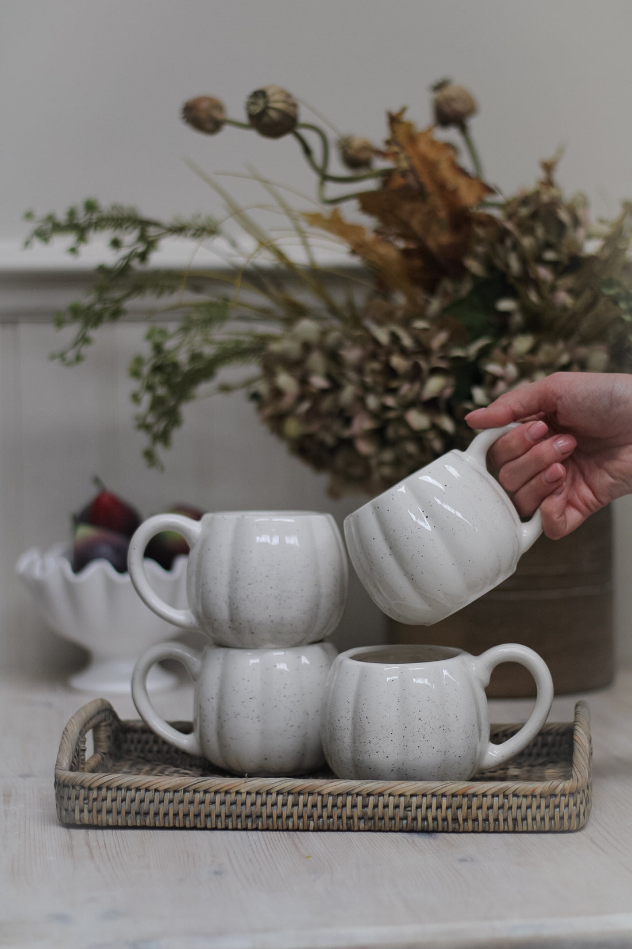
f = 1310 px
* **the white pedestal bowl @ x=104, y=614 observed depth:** 1076 millimeters
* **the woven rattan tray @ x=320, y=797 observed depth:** 717 millimeters
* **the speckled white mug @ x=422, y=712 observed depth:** 717 millimeters
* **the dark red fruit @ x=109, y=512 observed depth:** 1123 millimeters
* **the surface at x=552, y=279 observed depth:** 947 millimeters
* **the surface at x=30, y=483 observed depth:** 1236 millimeters
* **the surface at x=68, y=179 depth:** 1228 millimeters
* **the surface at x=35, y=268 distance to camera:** 1197 millimeters
